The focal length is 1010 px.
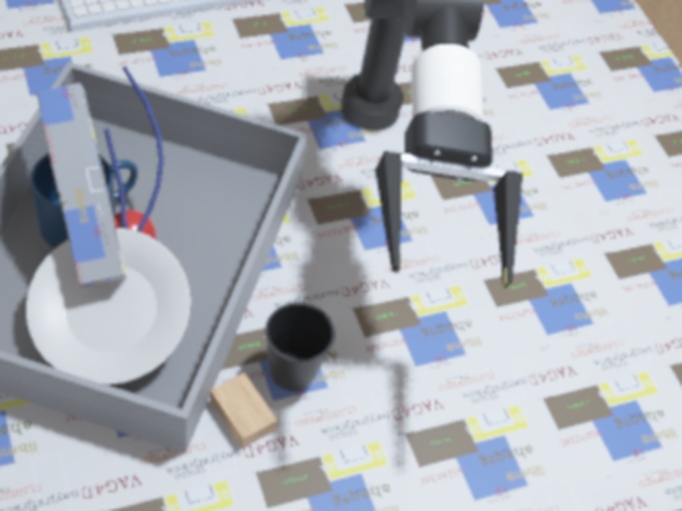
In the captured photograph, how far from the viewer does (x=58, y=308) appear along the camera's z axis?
1.045 m

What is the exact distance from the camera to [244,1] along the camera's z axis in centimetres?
142.8

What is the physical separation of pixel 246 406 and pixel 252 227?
253mm

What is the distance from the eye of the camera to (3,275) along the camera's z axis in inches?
43.39

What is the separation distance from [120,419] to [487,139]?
0.446 m

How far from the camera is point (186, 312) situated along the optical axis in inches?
40.82

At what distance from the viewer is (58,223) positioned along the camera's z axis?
109.0cm

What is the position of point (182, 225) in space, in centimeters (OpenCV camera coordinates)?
(-18.6, -3.4, 117.7)

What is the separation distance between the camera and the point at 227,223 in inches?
46.78

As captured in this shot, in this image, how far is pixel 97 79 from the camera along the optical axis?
1.210 meters

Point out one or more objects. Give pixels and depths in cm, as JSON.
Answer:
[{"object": "plate", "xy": [110, 314], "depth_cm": 104.7}, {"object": "box", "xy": [81, 184], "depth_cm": 102.9}, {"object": "block", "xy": [244, 411], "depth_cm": 101.7}]

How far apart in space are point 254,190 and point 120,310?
255mm

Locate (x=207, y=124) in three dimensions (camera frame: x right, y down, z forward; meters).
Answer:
(-0.161, -0.155, 1.216)

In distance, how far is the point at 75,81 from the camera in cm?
122.3
